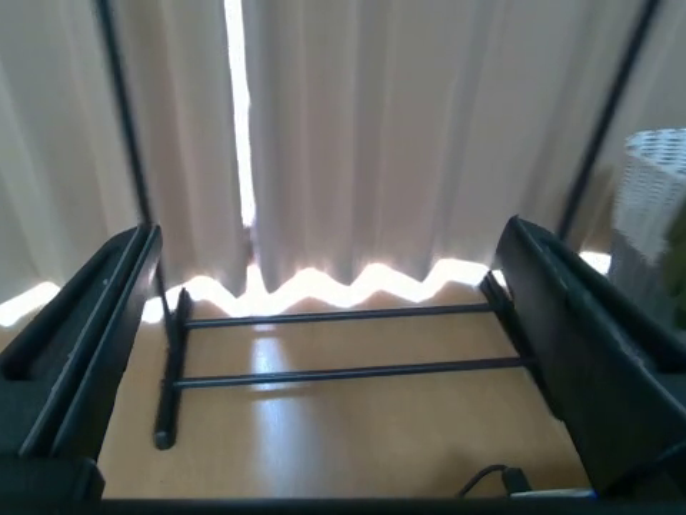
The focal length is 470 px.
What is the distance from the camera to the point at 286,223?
1037mm

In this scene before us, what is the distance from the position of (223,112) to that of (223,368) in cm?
51.9

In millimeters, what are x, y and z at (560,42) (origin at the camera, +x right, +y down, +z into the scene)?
(403, -402, 916)

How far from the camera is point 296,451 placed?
84.1 centimetres

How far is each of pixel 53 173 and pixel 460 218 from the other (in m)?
0.892

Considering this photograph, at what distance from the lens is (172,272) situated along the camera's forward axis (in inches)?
42.37

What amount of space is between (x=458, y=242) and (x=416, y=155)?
28.5 cm

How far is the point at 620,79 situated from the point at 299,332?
0.745m

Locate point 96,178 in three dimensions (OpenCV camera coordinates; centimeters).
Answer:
(-51.5, -16.7, 92.6)

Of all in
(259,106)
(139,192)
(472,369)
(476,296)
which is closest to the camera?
(139,192)

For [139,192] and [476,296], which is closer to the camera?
[139,192]

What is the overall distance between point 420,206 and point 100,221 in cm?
71.4

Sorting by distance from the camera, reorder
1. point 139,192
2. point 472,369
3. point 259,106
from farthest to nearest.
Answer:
point 472,369 → point 259,106 → point 139,192

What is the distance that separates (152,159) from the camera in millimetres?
904

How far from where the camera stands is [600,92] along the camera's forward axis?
0.996 metres

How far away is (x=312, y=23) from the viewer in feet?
2.677

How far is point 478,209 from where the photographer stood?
1.129 metres

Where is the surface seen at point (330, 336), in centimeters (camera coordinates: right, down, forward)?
(-3.0, 17.7, 105.5)

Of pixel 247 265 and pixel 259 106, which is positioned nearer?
pixel 259 106

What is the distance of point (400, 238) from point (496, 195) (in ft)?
0.767

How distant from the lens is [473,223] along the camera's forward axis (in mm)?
1151

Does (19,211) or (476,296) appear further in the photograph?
(476,296)

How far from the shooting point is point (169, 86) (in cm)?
85.1
